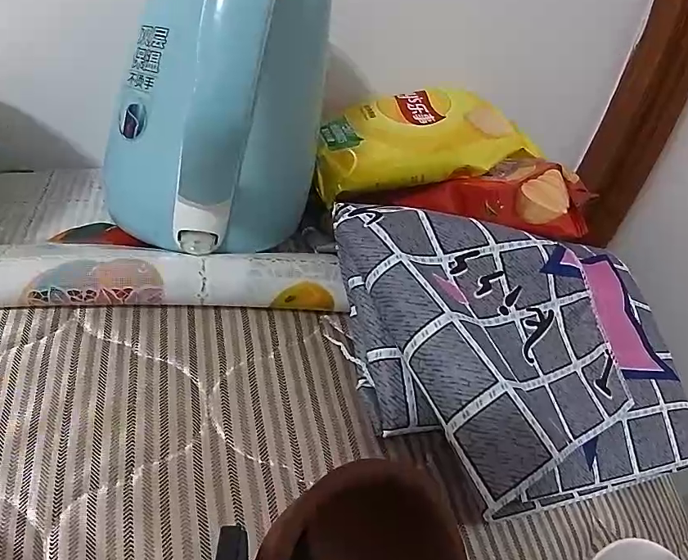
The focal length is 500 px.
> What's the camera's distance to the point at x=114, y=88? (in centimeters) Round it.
Roughly 37cm.
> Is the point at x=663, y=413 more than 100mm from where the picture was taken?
yes
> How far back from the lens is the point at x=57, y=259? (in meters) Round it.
0.25m, roughly.
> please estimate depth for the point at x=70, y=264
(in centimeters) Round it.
25cm from the camera.
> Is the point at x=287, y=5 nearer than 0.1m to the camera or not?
no
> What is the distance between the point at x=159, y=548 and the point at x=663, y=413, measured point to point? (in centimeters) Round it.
It comes to 34cm.
